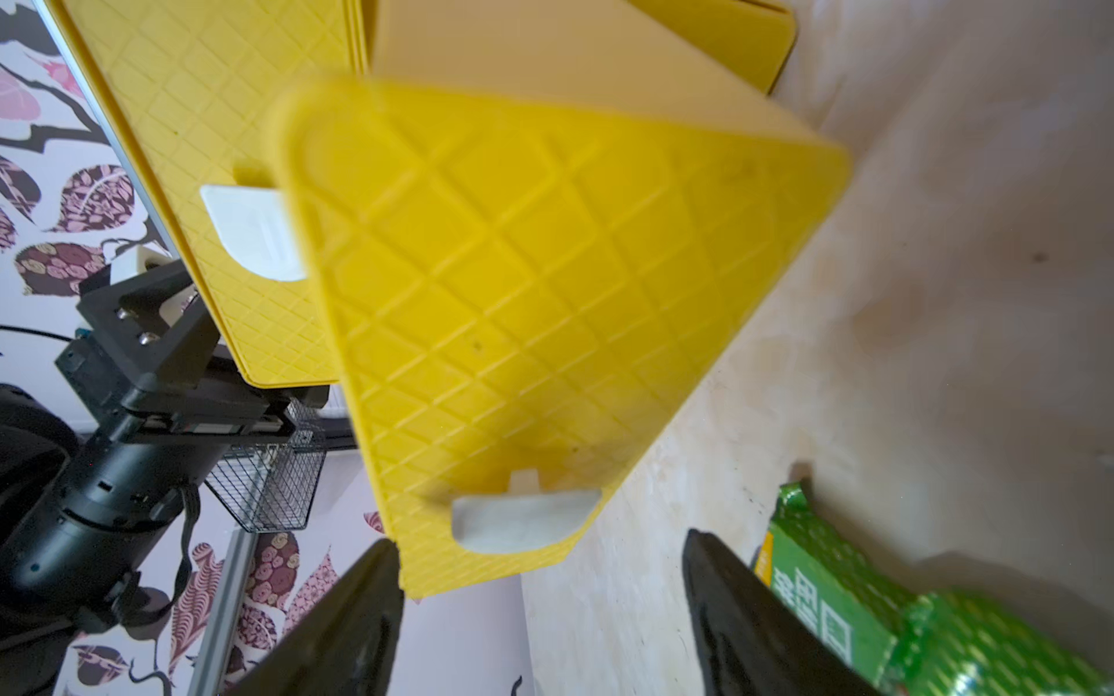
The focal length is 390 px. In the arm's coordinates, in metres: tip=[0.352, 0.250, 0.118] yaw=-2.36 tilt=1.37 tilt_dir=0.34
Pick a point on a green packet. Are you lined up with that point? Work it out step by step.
Green packet: pixel (941, 644)
Spot straight below the gripper: (882, 515)
Offset right in the picture ~ 0.022 m
Offset up in the picture ~ -0.018 m
Picture right, in the arm's axes = (cos(yaw), sin(yaw)) = (cos(-2.36), sin(-2.36)) = (-0.710, -0.704)
Picture up, in the arm's axes = (-sin(yaw), cos(yaw)) = (0.704, -0.710)
Move = offset right * picture right + offset up * picture up = 0.022 * (-0.710, -0.704) + (-0.018) * (0.704, -0.710) = (-0.028, -0.003) m
Goal = tip + move = (0.352, 0.250) + (-0.028, -0.003) = (0.324, 0.247) m
Length of the move = sqrt((-0.028)**2 + (-0.003)**2) = 0.028 m
Lined up (within 0.02 m)? 0.028 >= 0.02, so no
